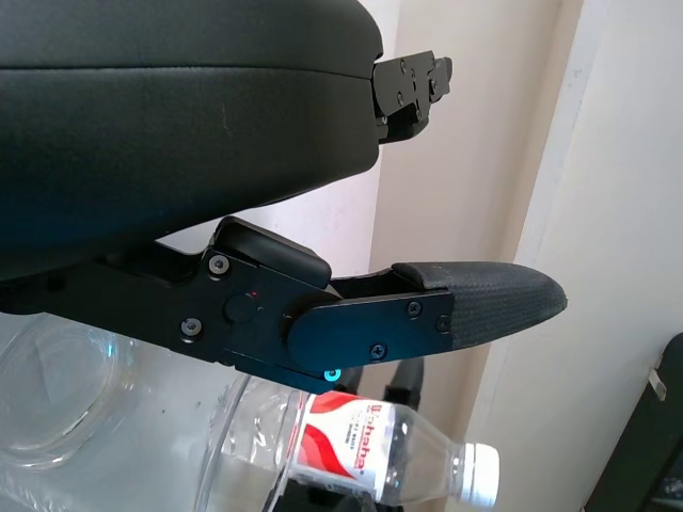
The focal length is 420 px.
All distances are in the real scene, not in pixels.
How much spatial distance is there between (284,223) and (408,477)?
22.3 cm

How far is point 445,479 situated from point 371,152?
21.1cm

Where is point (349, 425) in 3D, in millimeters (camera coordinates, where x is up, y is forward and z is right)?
(-99, 238, 5)

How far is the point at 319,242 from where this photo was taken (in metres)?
0.49

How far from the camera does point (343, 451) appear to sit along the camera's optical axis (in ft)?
0.76

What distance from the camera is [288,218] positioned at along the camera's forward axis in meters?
0.38

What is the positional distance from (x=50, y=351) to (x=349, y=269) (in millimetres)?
513

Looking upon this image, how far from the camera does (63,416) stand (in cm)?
17.1

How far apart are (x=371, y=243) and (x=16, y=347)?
0.67m

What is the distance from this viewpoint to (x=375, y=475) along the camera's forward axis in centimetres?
22.8

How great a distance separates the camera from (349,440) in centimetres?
23.3

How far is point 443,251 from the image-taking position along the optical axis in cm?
76.9

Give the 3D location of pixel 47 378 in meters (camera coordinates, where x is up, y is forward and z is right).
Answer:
(-0.050, 0.165, -0.116)

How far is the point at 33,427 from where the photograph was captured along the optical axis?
162 millimetres

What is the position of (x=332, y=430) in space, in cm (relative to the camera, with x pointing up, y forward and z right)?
(-10.1, 23.7, -0.5)

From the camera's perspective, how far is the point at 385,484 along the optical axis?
0.756 ft
